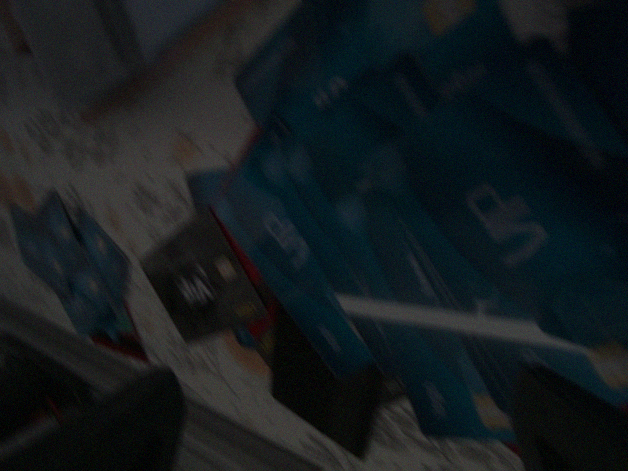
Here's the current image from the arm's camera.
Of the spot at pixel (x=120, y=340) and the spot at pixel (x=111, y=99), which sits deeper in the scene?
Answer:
spot at pixel (x=120, y=340)
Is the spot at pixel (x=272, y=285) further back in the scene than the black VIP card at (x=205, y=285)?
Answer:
no
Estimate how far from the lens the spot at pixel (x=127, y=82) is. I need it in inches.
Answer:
7.0
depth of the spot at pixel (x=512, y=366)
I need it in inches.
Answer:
4.4
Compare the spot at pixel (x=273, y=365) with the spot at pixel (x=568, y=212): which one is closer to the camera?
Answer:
spot at pixel (x=568, y=212)
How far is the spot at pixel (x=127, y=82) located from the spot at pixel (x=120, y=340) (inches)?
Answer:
7.5
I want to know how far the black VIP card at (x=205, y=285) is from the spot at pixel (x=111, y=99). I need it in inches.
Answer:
3.7
